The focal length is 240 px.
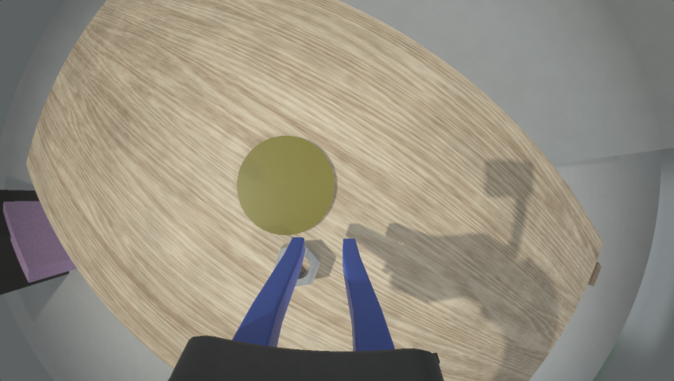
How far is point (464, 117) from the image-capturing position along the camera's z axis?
0.787 feet

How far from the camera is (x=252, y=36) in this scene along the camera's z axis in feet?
0.756

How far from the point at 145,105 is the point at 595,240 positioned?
750 millimetres

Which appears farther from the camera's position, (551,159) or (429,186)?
(551,159)

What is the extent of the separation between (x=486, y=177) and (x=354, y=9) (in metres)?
0.256

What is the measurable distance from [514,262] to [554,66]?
1.263 ft

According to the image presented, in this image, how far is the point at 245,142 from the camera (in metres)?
0.229

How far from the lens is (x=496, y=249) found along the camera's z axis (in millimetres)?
240

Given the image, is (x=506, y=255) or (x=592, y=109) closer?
(x=506, y=255)

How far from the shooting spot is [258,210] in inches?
8.83

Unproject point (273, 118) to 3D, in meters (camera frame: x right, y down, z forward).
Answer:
(-0.064, -0.073, 0.230)

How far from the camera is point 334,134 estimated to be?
9.17 inches

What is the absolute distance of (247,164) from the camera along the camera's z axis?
224 mm

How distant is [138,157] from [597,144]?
86.7cm

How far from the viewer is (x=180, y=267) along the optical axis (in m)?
0.223

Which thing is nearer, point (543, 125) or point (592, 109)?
point (592, 109)

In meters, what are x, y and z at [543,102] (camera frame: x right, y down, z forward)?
(0.471, -0.201, 0.381)
